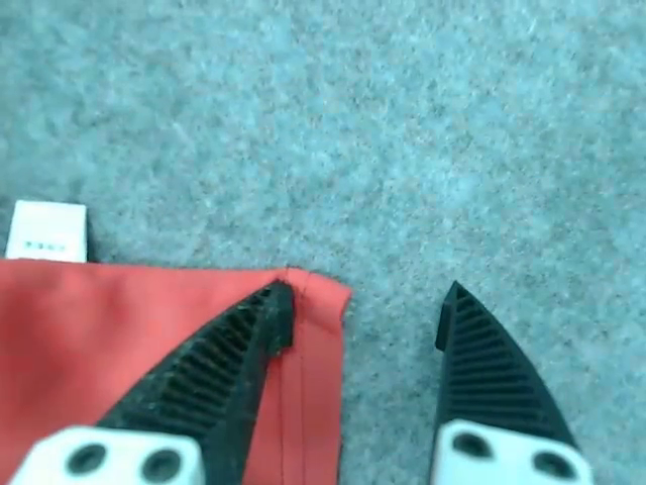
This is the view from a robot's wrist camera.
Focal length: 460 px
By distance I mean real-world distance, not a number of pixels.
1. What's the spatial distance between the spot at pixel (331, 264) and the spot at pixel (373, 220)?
1.6 centimetres.
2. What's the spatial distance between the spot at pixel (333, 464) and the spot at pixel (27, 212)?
10.3 centimetres.
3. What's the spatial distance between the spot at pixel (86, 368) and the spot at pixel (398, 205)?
8.9 centimetres.
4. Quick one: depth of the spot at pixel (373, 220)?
12.2 centimetres.
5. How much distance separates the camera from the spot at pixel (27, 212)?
11.1 centimetres.
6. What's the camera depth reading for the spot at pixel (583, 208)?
12.8 centimetres.
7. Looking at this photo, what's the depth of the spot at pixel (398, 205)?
12.2 centimetres.
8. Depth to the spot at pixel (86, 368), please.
11.5 centimetres.
